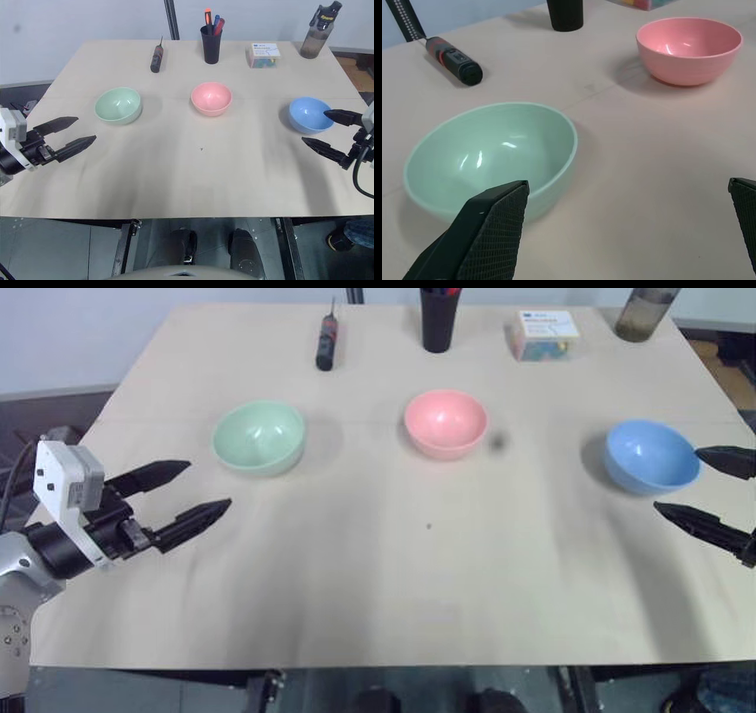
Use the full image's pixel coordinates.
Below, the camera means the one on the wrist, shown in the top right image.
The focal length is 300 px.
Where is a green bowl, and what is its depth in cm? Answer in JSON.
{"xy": [491, 156], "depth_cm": 29.4}
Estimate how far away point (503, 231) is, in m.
0.078
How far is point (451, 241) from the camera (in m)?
0.063
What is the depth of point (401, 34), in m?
0.759
